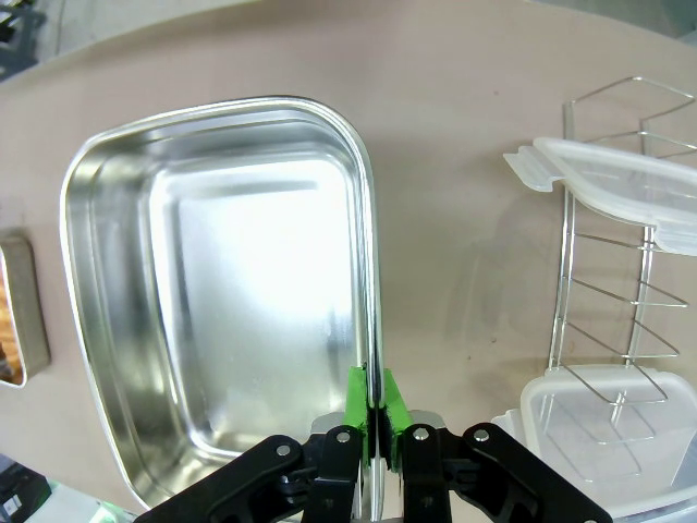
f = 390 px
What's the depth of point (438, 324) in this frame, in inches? 12.9 in
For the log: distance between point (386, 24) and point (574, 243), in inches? 9.7 in
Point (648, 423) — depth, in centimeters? 31.3 cm
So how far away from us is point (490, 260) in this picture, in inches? 12.3 in
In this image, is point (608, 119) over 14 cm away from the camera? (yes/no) yes
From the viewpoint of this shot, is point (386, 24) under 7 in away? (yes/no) no
